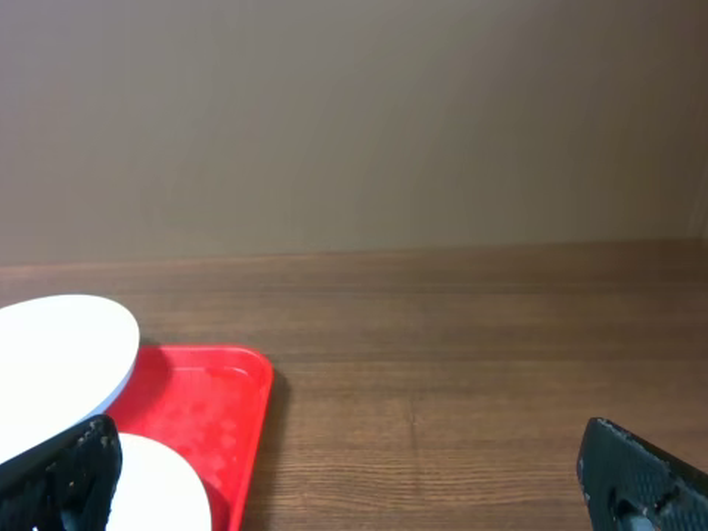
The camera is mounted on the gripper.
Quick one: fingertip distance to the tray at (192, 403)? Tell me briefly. The tray sits 309 mm from the gripper's fingertips.
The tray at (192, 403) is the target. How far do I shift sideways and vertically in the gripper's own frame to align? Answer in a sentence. It's 123 mm left and 181 mm down in the gripper's frame.
